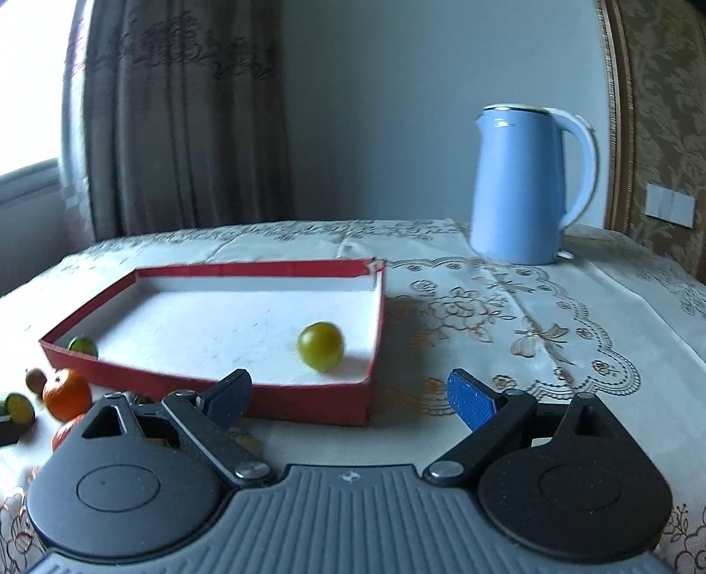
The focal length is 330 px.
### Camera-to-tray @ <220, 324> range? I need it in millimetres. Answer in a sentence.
It's about 301 millimeters away.

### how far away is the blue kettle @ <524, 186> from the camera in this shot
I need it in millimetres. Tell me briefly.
Depth: 394 millimeters.

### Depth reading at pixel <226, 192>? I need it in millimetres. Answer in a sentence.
It's 1134 millimeters away.

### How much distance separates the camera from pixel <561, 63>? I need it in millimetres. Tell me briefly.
Maybe 710 millimeters.

